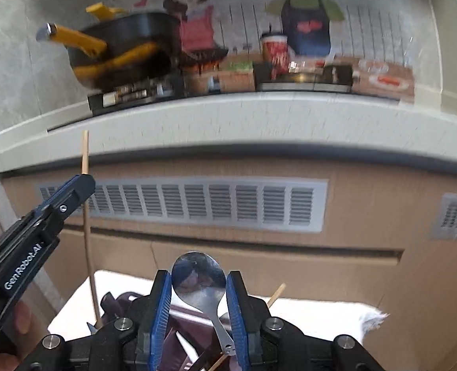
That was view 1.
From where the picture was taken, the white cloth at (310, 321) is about 342 mm away.
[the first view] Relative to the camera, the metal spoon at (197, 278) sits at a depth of 125 mm.
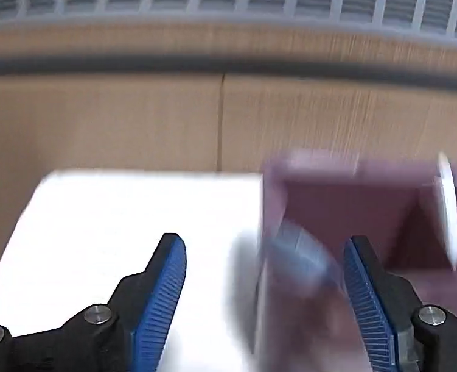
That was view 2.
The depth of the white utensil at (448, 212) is 185 mm.
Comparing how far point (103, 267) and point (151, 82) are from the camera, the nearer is point (103, 267).
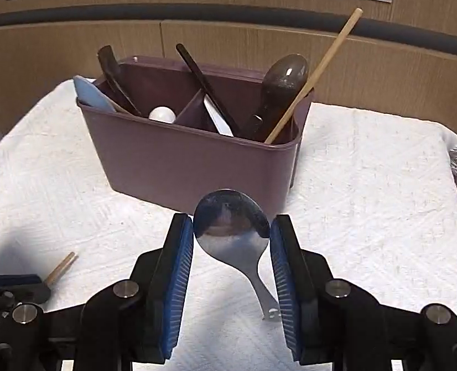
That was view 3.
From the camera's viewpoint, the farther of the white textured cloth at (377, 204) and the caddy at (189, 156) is the white textured cloth.
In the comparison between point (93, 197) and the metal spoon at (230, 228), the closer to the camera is the metal spoon at (230, 228).
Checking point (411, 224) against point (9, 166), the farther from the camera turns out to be point (9, 166).
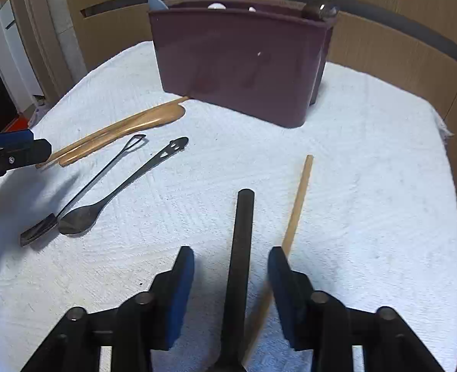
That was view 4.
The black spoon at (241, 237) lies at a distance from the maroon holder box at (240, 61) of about 150 mm.
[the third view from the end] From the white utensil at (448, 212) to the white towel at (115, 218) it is 250 mm.
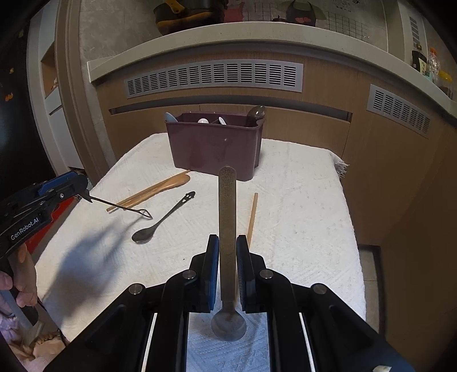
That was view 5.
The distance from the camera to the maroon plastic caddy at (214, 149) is 310 mm.
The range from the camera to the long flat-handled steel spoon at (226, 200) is 109 mm.
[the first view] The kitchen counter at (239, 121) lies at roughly 267 mm from the camera.
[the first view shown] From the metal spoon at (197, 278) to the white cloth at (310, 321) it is 318 mm.
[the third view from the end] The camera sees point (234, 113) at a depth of 302 mm.
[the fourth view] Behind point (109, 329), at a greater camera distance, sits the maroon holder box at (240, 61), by 124 mm.
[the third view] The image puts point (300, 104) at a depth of 252 mm.
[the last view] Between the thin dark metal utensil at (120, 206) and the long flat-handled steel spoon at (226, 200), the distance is 271 mm.
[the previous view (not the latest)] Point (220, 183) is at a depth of 181 mm.
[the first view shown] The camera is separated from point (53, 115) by 655 mm.
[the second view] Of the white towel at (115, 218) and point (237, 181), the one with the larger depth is point (237, 181).
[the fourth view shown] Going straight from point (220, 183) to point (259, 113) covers 87 mm.
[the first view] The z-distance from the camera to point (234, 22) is 701 mm.
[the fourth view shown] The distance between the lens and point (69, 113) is 265 mm.
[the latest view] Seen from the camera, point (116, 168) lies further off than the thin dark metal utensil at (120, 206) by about 102 mm.
